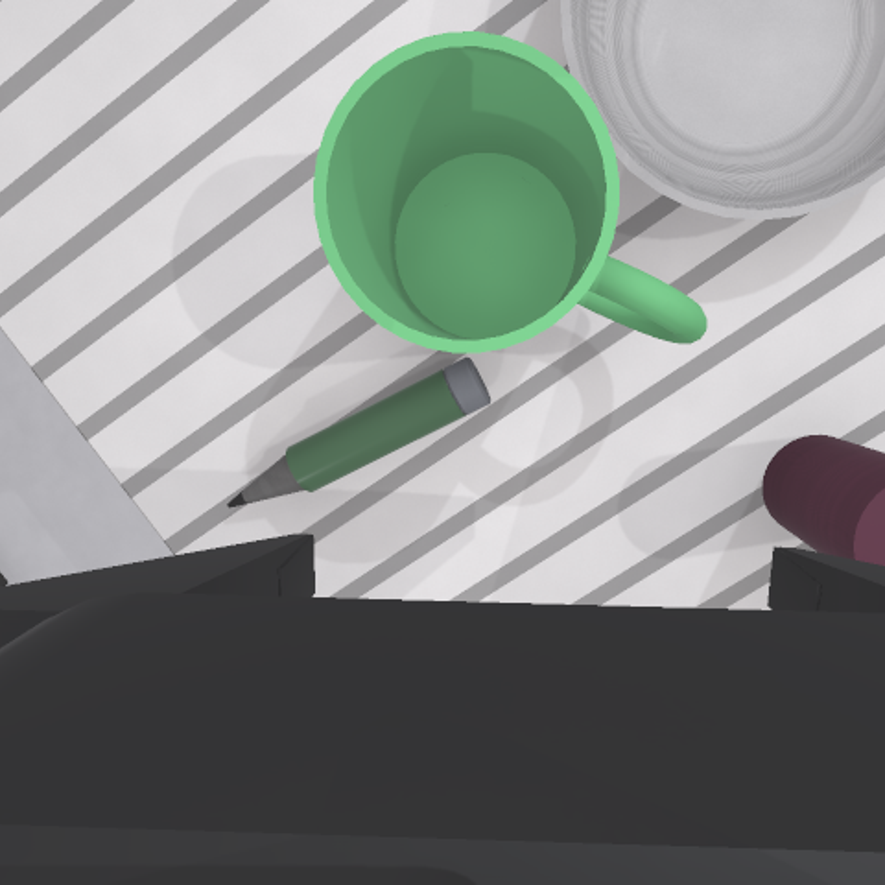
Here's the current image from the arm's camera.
Forward gap along the gripper's pointing direction between gripper tips and the mug?
about 9.4 cm
Forward gap along the gripper's pointing direction between gripper tips and the bowl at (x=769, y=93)?
about 9.2 cm
Forward gap along the gripper's pointing direction between gripper tips and the cylinder?
about 2.6 cm
Forward gap along the gripper's pointing direction between gripper tips and the marker?
about 7.8 cm
Forward gap along the gripper's pointing direction between gripper tips and the surface at (x=544, y=201)?
about 9.3 cm
Forward gap along the gripper's pointing direction between gripper tips and the surface at (x=24, y=168)?
about 10.2 cm
I'm trying to aim at the surface at (x=148, y=188) — tell me the sideways and up/down shift.
13.8 cm left; 10.5 cm up
